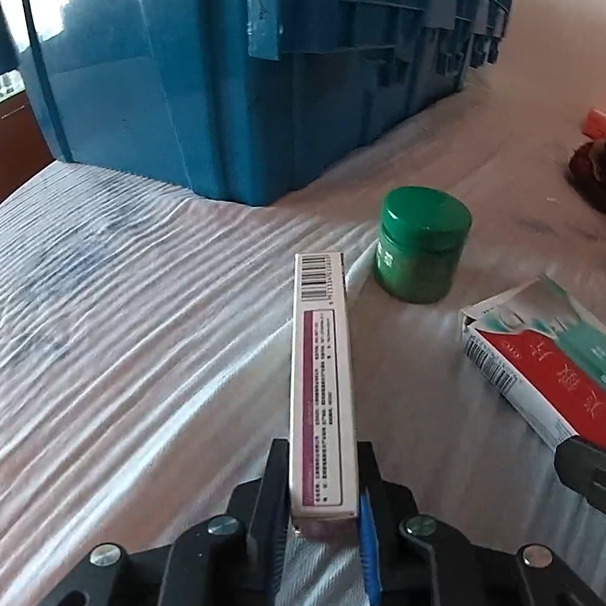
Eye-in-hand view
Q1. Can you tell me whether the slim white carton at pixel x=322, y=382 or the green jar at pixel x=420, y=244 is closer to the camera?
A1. The slim white carton

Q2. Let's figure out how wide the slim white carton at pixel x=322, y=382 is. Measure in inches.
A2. Approx. 0.7 inches

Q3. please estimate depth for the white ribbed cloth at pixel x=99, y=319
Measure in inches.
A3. Approx. 6.3 inches

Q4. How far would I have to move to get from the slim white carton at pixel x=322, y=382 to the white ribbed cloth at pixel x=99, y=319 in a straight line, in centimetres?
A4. Approx. 12.0 centimetres

